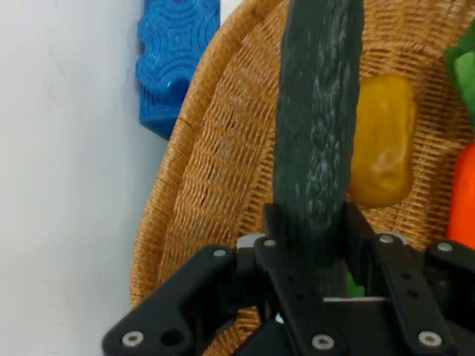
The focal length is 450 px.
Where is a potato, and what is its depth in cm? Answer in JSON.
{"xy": [382, 142], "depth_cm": 30.5}
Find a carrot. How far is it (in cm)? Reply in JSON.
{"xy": [464, 196], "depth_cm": 29.4}
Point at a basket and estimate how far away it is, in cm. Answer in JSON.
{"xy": [216, 186], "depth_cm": 37.0}
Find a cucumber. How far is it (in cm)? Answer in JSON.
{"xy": [319, 133], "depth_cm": 17.1}
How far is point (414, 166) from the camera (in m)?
0.342
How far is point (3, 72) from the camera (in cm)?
41.1
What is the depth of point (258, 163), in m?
0.379
